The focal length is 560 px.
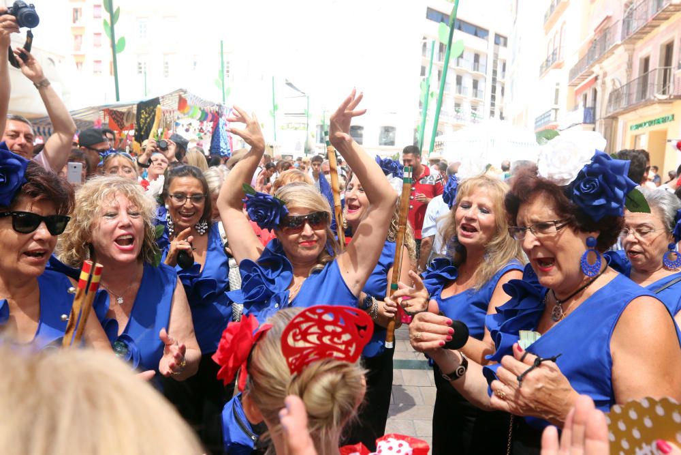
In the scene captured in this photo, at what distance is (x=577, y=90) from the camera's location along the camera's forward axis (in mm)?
33375

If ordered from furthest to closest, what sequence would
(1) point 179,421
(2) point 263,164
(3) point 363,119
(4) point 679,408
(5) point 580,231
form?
(3) point 363,119 → (2) point 263,164 → (5) point 580,231 → (4) point 679,408 → (1) point 179,421

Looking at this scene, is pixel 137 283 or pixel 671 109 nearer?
pixel 137 283

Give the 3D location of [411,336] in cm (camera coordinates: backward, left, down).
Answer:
(-245, -31, 48)

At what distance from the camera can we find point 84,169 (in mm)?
5293

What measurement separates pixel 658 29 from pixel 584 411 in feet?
80.4

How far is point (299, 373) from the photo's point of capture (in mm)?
1553

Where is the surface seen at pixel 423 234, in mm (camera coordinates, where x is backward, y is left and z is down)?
(-6836, -1024, 84)

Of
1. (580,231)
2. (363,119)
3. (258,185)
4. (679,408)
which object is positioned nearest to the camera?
(679,408)

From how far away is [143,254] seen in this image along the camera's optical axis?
2.90 metres

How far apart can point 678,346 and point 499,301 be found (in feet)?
3.14

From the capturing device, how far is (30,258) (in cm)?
221

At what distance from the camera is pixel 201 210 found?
384 cm

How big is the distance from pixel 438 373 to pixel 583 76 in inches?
1265

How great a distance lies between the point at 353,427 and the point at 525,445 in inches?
39.0

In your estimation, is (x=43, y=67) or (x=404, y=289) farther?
(x=43, y=67)

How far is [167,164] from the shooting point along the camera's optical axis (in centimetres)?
585

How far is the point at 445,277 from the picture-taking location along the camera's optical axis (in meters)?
3.32

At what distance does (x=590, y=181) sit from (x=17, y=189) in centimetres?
225

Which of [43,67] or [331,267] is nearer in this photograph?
[331,267]

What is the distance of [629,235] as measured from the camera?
11.2 feet

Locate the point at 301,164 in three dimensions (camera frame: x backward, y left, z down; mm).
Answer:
(-14695, 1033, -1653)

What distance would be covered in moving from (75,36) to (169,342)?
6218 cm
